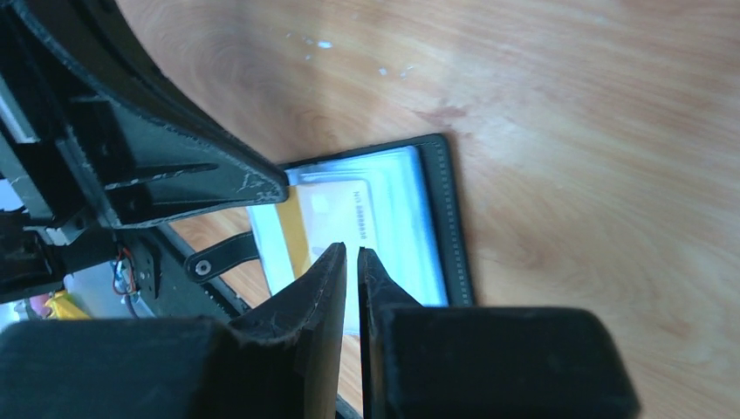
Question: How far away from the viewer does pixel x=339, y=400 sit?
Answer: Looks like 10.2 inches.

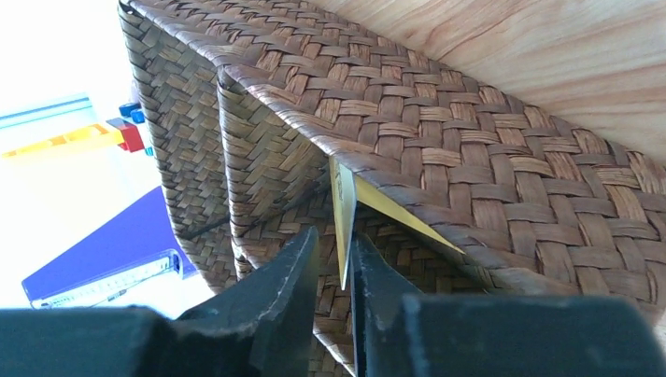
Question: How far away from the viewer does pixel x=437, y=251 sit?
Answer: Looks like 8.2 inches.

